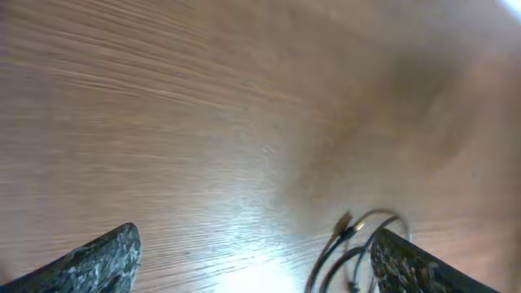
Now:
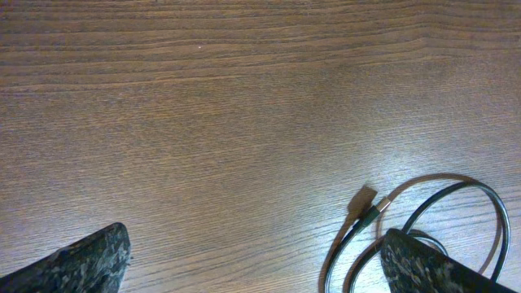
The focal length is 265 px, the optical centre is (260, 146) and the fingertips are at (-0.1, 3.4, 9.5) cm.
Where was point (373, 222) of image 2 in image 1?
[346, 239]
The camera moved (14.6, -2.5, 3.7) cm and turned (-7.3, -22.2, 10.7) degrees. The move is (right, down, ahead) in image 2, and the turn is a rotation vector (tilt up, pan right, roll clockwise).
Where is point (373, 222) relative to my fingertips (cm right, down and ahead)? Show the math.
In image 1: (346, 239)
Lens distortion: small
Corrected for the turn = (346, 239) rotated by (7.3, 22.2, -10.7) degrees = (495, 189)
Shift in x = 495 - 373 = 122 px
Pixels from centre = 495 - 260 = 235 px
Depth = (focal length · move right - pixels from centre · move ahead) / shift = (265 · 14.6 - 235 · 3.7) / 122 = (3869 - 869.5) / 122 = 2999.5 / 122 = 24.6 cm
Right of the camera = (x - centre x) · depth / focal length = (373 - 260) · 24.6 / 265 = 10.5 cm
Down from the camera = (y - centre y) · depth / focal length = (222 - 146) · 24.6 / 265 = 7.1 cm
Offset = (right, down, depth) - fingertips = (10.5, 7.1, 24.6) - (-0.1, 3.4, 9.5) = (10.6, 3.7, 15.1) cm
Would closing now pinch that exact spot? no
